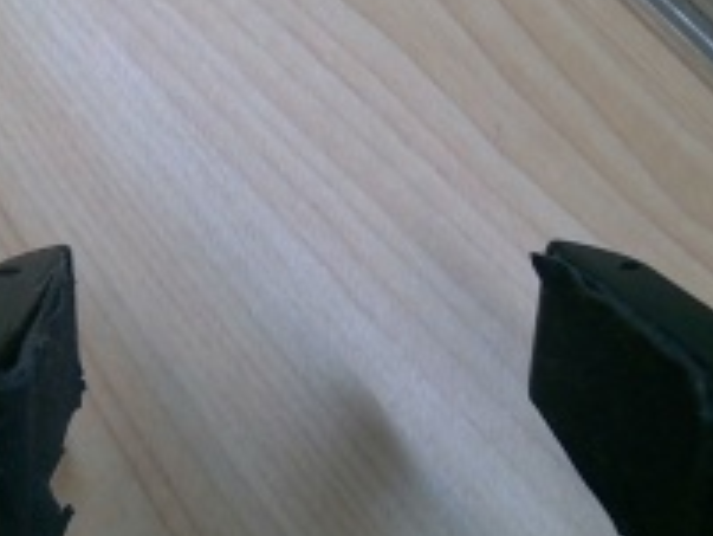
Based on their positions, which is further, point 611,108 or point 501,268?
point 611,108

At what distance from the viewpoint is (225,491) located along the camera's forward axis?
4.61 inches

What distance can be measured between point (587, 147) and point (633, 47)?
3.0cm

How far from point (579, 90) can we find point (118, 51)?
0.094 m

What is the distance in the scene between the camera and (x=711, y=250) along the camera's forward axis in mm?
163

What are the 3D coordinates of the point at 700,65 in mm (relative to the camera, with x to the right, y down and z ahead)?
(74, -45, 180)

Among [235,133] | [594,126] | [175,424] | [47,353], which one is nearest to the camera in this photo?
[47,353]

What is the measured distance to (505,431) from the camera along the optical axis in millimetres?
136

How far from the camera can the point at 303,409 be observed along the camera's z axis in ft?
0.410

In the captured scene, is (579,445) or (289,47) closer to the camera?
(579,445)

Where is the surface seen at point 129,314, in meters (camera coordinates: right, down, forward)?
(-0.037, 0.007, 0.121)

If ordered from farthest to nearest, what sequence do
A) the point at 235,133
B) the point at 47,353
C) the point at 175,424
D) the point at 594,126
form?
the point at 594,126 → the point at 235,133 → the point at 175,424 → the point at 47,353

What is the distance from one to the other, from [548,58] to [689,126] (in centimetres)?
3.3

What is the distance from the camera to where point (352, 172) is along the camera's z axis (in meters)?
0.143

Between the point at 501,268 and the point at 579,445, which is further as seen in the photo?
the point at 501,268

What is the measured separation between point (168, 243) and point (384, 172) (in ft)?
0.141

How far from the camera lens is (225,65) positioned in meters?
0.142

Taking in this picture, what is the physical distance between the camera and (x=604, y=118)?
0.545 feet

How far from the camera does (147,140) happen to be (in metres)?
0.132

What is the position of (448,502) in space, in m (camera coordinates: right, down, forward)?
(0.014, 0.037, 0.128)

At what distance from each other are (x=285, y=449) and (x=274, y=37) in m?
0.078

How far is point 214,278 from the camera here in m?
0.127

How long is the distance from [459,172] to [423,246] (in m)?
0.018
